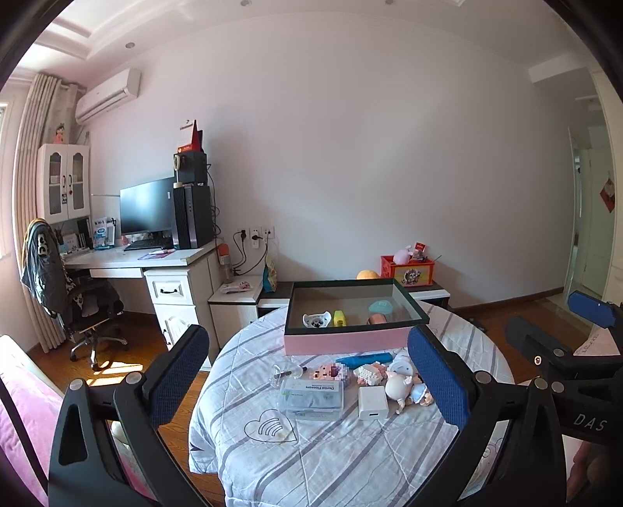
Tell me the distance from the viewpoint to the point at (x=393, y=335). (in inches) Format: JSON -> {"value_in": 16.1}
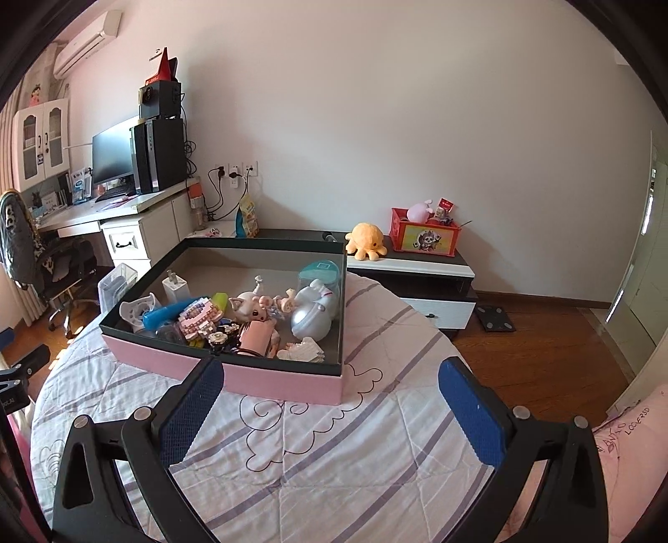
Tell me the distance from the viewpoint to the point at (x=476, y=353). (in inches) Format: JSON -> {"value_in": 46.2}
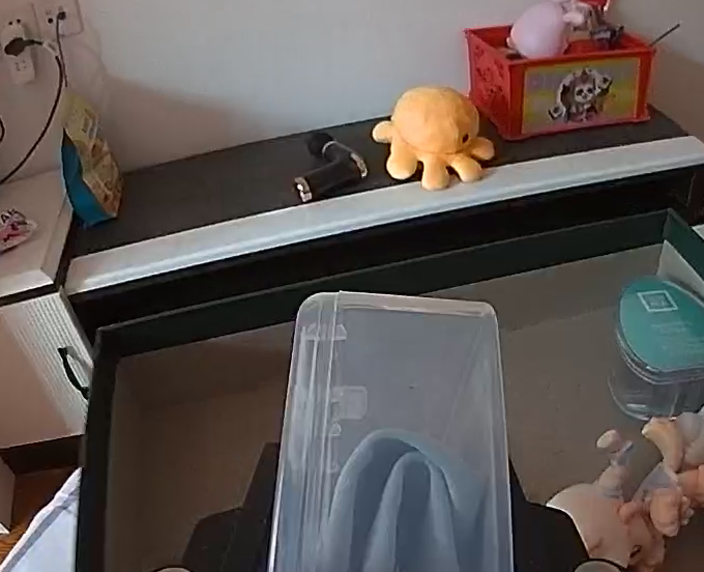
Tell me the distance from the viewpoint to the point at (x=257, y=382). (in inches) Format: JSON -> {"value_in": 11.3}
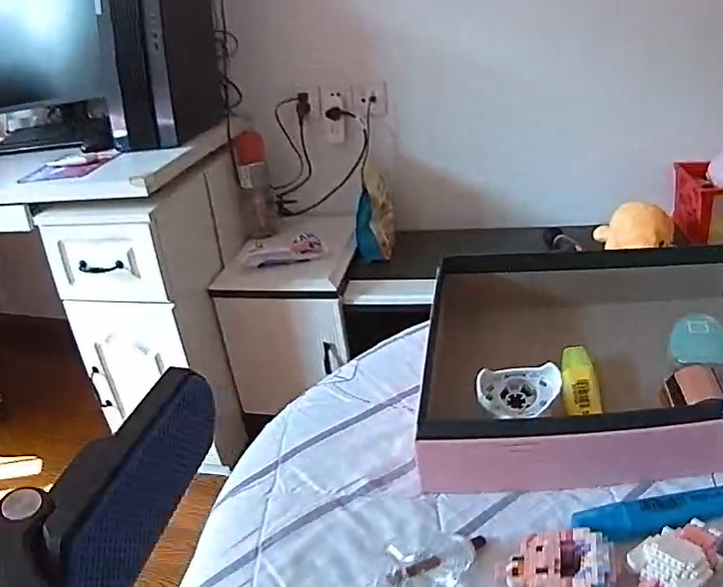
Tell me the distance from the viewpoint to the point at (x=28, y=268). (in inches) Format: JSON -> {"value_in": 76.6}
